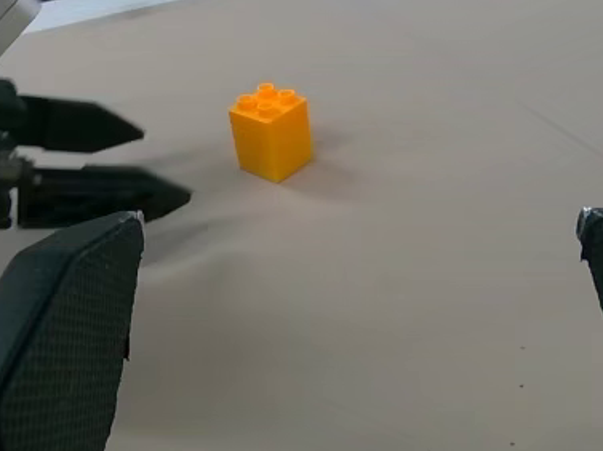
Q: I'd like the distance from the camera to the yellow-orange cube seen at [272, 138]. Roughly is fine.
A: 32 centimeters
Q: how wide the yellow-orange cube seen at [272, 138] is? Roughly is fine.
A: 4 centimeters
